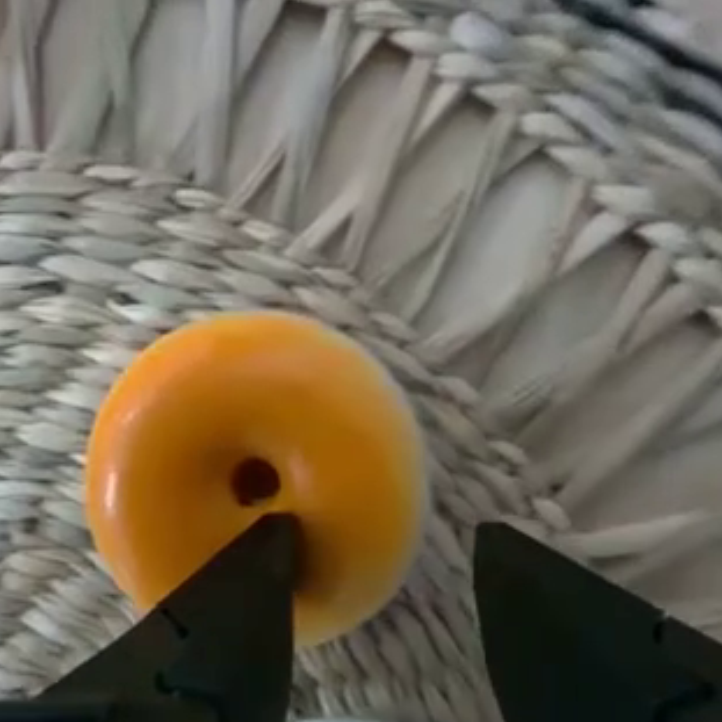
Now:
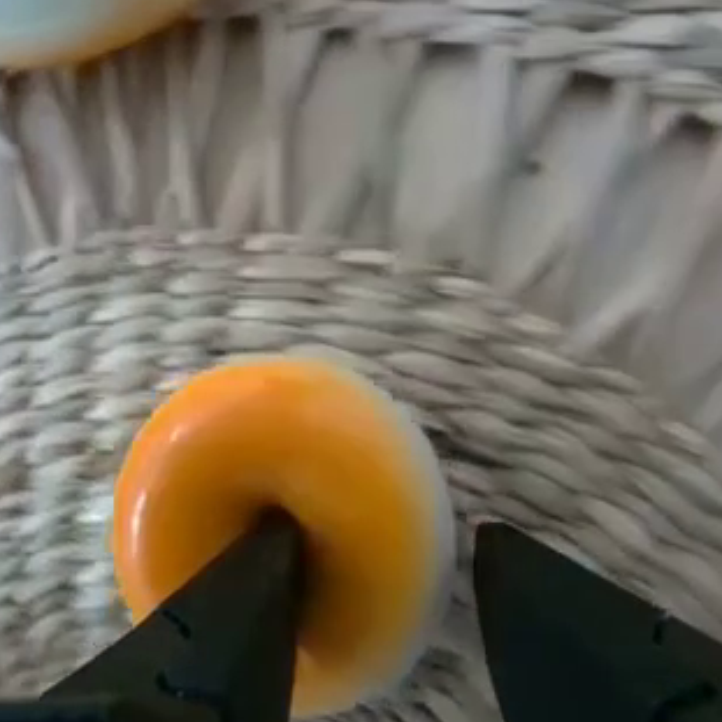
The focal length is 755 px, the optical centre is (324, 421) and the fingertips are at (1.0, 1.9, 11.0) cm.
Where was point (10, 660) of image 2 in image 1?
out of view
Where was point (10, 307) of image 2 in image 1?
out of view
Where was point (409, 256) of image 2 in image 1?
[151, 171]
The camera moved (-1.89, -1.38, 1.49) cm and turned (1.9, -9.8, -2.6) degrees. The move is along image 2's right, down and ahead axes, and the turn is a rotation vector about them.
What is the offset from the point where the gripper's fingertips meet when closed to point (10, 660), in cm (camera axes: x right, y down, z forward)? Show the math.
Same point in image 1: out of view, so can't triangulate
Estimated depth ≈ 13.9 cm
Right of the camera = (x - centre x) × depth / focal length = (10 - 324) × 13.9 / 755 = -5.8 cm
Down from the camera = (y - centre y) × depth / focal length = (660 - 421) × 13.9 / 755 = 4.4 cm
From the fingertips = (right, down, depth) - fingertips = (-5.8, 4.4, 13.9) - (1.0, 1.9, 11.0) = (-6.8, 2.5, 2.9) cm
Between the fingers? no
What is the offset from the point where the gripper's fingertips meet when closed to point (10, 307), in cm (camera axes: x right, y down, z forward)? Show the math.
Same point in image 1: out of view, so can't triangulate
Estimated depth ≈ 13.9 cm
Right of the camera = (x - centre x) × depth / focal length = (10 - 324) × 13.9 / 755 = -5.8 cm
Down from the camera = (y - centre y) × depth / focal length = (307 - 421) × 13.9 / 755 = -2.1 cm
From the fingertips = (right, down, depth) - fingertips = (-5.8, -2.1, 13.9) - (1.0, 1.9, 11.0) = (-6.8, -4.0, 2.9) cm
Between the fingers? no
